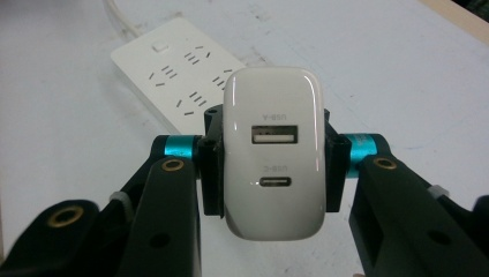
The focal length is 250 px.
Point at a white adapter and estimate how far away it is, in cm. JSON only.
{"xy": [272, 106], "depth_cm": 9.4}
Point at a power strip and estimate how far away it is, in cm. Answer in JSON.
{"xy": [177, 66], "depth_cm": 22.7}
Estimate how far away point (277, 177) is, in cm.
9.2
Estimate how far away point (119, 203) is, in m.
0.072
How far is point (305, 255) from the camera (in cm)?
17.6
